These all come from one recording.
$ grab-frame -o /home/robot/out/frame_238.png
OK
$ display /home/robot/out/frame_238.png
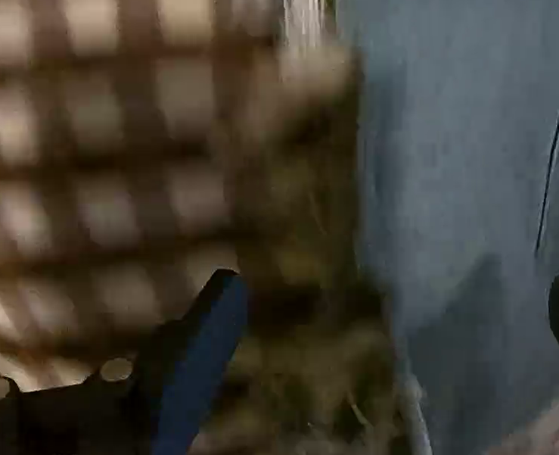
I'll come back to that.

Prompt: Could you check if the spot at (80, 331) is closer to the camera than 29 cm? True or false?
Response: true

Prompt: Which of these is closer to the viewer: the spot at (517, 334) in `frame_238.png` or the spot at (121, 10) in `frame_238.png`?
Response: the spot at (121, 10) in `frame_238.png`

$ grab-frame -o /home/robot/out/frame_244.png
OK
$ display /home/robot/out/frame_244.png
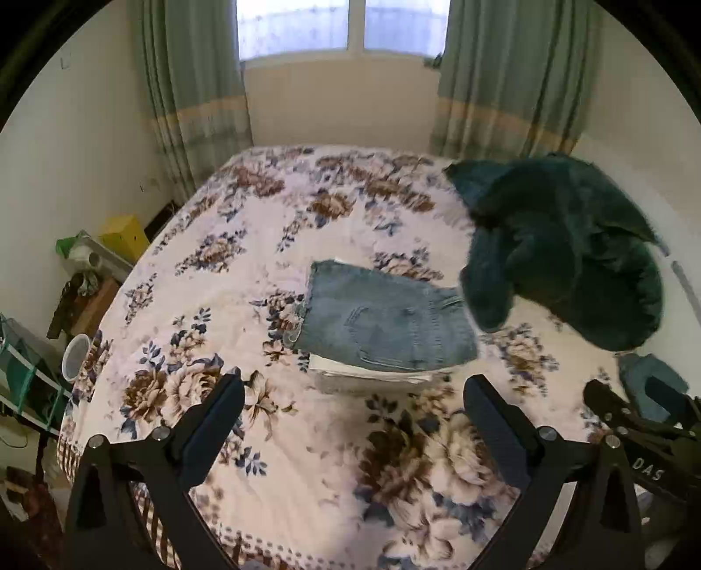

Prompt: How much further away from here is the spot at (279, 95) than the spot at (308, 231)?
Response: about 42.2 cm

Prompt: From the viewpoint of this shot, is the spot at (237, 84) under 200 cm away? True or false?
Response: true

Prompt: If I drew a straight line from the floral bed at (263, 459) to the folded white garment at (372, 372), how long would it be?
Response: about 26.7 cm

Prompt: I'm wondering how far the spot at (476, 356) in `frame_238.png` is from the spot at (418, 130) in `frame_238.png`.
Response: about 11.0 cm

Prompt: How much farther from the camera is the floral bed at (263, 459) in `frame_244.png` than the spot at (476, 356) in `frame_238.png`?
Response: 21.8 cm

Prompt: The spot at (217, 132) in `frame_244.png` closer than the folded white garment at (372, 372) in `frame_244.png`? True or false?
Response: false

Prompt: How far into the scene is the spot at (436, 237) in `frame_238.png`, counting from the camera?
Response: about 17.2 cm

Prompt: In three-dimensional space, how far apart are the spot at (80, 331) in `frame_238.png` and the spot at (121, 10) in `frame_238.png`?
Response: about 10.9 cm

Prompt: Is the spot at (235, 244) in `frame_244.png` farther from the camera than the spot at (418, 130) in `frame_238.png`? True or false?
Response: true

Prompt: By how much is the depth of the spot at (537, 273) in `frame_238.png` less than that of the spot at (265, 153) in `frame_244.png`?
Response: 102.8 cm

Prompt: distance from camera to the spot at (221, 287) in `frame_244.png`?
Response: about 66.1 cm

